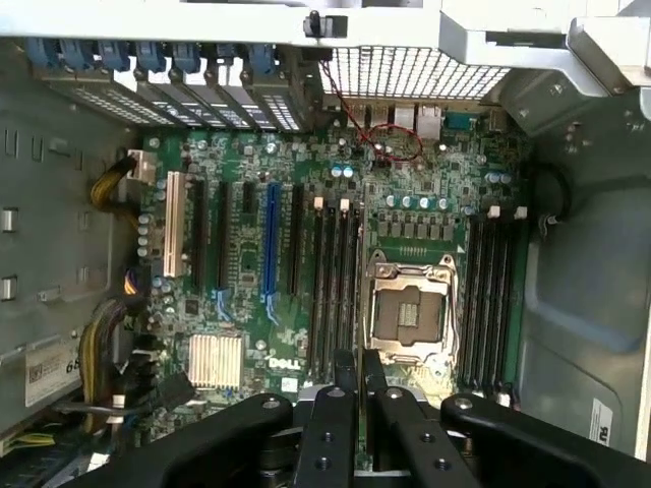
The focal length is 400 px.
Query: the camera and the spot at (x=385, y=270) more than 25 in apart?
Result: No
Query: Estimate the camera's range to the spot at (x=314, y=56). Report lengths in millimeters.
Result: 201
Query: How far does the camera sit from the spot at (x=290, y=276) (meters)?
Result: 0.329
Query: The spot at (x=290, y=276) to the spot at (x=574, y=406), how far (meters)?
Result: 0.213
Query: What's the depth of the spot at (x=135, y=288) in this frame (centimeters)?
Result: 30.5
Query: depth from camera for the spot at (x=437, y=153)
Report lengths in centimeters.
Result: 32.2
